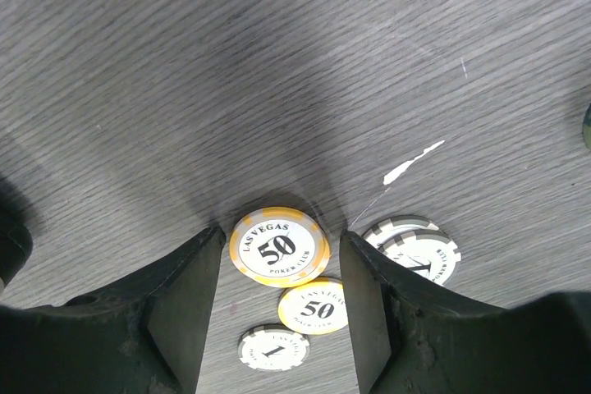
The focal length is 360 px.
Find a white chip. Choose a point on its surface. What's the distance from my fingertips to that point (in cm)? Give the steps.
Where the fingertips would meet: pixel (277, 238), depth ≈ 14.9 cm
White chip: pixel (273, 348), depth ≈ 19.3 cm
Ahead = object depth - fingertip depth = 19.3 - 14.9 = 4.4 cm
Right of the fingertips ≈ -0.3 cm
Down from the fingertips ≈ 6.5 cm
Total distance = √(ahead² + right² + down²) = √(4.4² + (-0.3)² + 6.5²) = 7.9 cm
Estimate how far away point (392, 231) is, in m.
0.150
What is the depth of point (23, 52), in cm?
10.9
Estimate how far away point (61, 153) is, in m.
0.128
